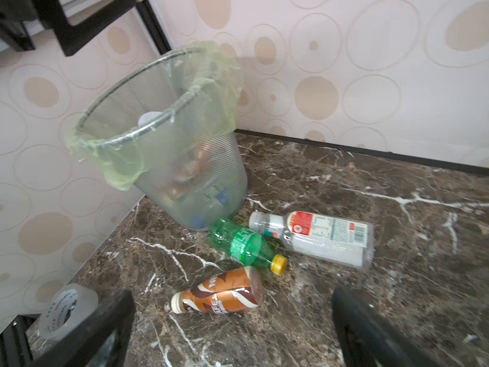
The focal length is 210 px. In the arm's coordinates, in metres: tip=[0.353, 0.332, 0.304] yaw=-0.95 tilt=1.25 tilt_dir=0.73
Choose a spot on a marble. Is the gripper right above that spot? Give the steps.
Marble: pixel (416, 254)
Where the gripper would land: (298, 365)
Offset right in the image ≈ 0.209 m
Offset up in the image ≈ 0.121 m
Image right, in the arm's axes = (cos(yaw), sin(yaw)) = (cos(-0.95), sin(-0.95)) = (0.582, -0.813)
Image up, in the arm's axes = (-sin(yaw), cos(yaw)) = (0.813, 0.582)
Move = offset right * image right + offset up * image up = 0.209 * (0.582, -0.813) + 0.121 * (0.813, 0.582) = (0.220, -0.099) m
New position = tip + move = (0.353, 0.332) + (0.220, -0.099) = (0.573, 0.233) m
Distance to move = sqrt(0.220^2 + (-0.099)^2) = 0.241 m
Lined up (within 0.02 m)? 0.241 >= 0.02, so no
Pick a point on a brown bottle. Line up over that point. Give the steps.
Brown bottle: pixel (219, 295)
Where the gripper would land: (298, 365)
Offset right in the image ≈ -0.100 m
Offset up in the image ≈ 0.077 m
Image right, in the arm's axes = (cos(yaw), sin(yaw)) = (cos(-0.95), sin(-0.95)) = (0.582, -0.813)
Image up, in the arm's axes = (-sin(yaw), cos(yaw)) = (0.813, 0.582)
Move = offset right * image right + offset up * image up = -0.100 * (0.582, -0.813) + 0.077 * (0.813, 0.582) = (0.004, 0.126) m
New position = tip + move = (0.353, 0.332) + (0.004, 0.126) = (0.357, 0.458) m
Distance to move = sqrt(0.004^2 + 0.126^2) = 0.126 m
Lined up to begin with (within 0.02 m)? 0.126 >= 0.02, so no
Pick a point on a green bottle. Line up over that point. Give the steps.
Green bottle: pixel (241, 245)
Where the gripper would land: (298, 365)
Offset right in the image ≈ -0.059 m
Offset up in the image ≈ 0.148 m
Image right, in the arm's axes = (cos(yaw), sin(yaw)) = (cos(-0.95), sin(-0.95)) = (0.582, -0.813)
Image up, in the arm's axes = (-sin(yaw), cos(yaw)) = (0.813, 0.582)
Move = offset right * image right + offset up * image up = -0.059 * (0.582, -0.813) + 0.148 * (0.813, 0.582) = (0.086, 0.134) m
New position = tip + move = (0.353, 0.332) + (0.086, 0.134) = (0.439, 0.466) m
Distance to move = sqrt(0.086^2 + 0.134^2) = 0.159 m
Lined up to begin with (within 0.02 m)? 0.159 >= 0.02, so no
